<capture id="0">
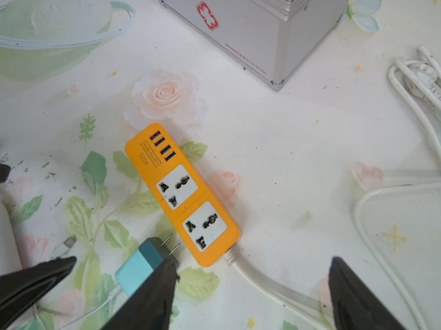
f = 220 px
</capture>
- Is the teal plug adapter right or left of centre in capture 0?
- Left
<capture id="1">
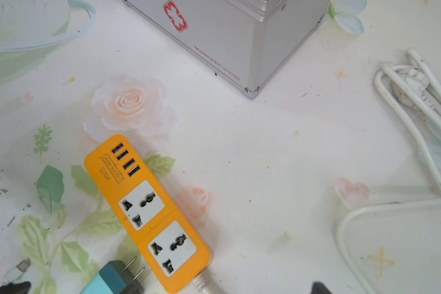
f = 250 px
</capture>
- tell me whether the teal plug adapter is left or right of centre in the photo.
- Left
